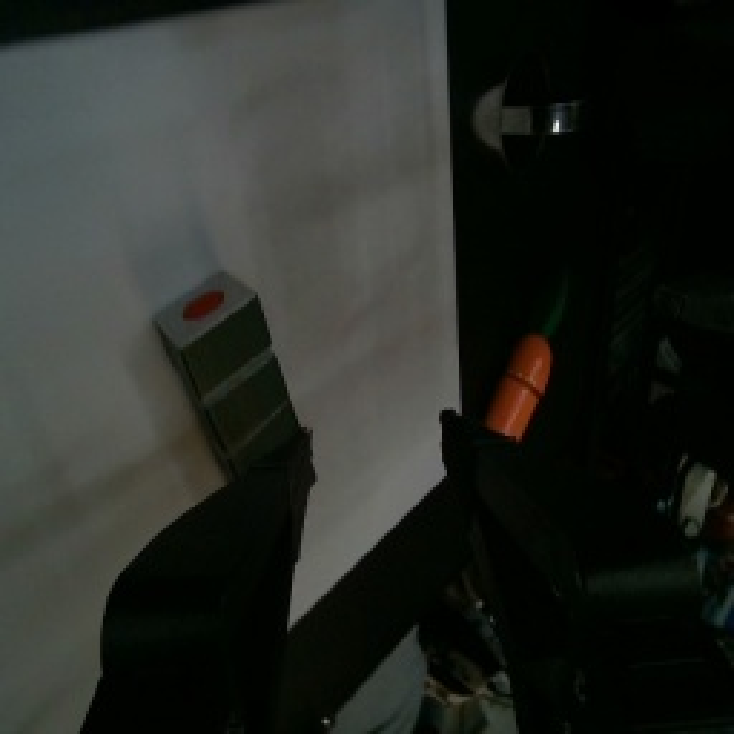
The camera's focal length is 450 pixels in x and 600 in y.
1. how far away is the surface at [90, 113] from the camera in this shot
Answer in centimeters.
17.3 cm
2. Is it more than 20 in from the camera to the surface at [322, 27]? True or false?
false
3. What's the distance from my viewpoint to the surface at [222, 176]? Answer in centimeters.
20.9 cm
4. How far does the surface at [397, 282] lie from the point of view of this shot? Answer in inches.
11.4 in
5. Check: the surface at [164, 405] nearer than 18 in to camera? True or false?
true
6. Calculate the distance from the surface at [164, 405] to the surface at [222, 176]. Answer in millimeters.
86 mm
